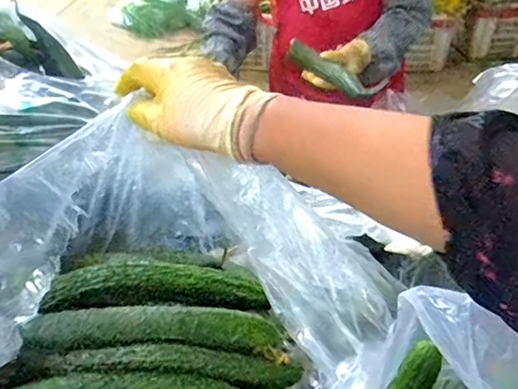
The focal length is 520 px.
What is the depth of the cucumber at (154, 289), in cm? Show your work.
Edges: (46, 294), (264, 291)
Actual span ≈ 22.5 cm
Span in pixels = √((264 - 46)² + (294 - 291)²) = 218 px
Depth = focal length · actual span / span in pixels = 520 · 22.5 / 218 = 53.7 cm
